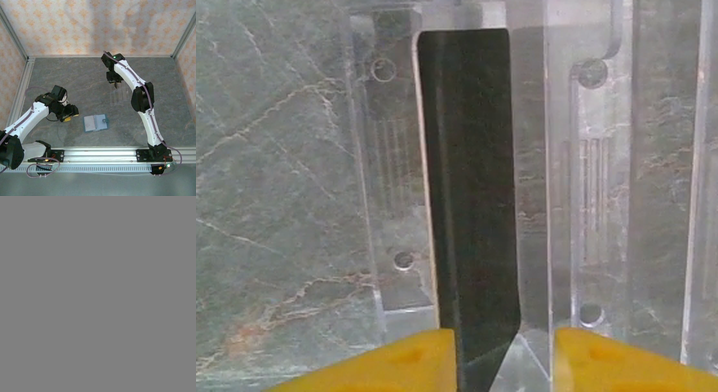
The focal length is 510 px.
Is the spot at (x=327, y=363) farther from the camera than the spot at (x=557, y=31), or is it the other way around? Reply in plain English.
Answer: the spot at (x=327, y=363)
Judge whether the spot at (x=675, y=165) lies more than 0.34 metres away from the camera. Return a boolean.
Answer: false
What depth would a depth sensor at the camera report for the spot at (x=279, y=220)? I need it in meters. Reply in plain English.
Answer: Roughly 0.165 metres.
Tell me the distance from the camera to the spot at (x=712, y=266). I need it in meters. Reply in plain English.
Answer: 0.181 metres.
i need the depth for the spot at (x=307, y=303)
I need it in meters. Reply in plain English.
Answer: About 0.175 metres from the camera.
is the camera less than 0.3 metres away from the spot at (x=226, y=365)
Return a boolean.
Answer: true
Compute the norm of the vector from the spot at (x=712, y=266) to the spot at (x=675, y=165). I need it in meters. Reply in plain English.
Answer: approx 0.044 metres
